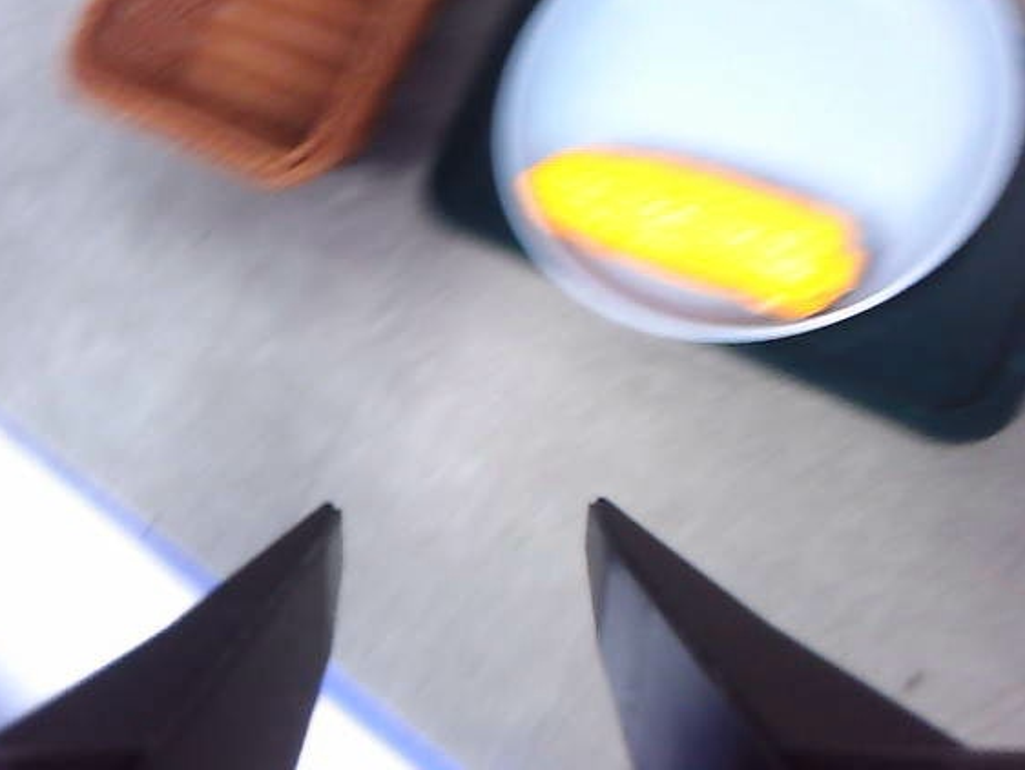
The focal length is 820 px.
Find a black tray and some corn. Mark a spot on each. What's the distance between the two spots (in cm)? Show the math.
Black tray: at (938, 358), depth ≈ 30.8 cm
Corn: at (723, 232), depth ≈ 30.7 cm
Offset in the image plane ≈ 9.3 cm
Depth offset = 30.8 − 30.7 = 0.1 cm
Straight-line distance = √(offset in the image plane² + depth offset²) = √(9.3² + 0.1²) = 9.3 cm
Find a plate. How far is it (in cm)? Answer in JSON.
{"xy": [823, 44], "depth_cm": 34.8}
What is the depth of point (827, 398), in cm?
32.3
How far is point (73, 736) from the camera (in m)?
0.067
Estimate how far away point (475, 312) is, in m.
0.388
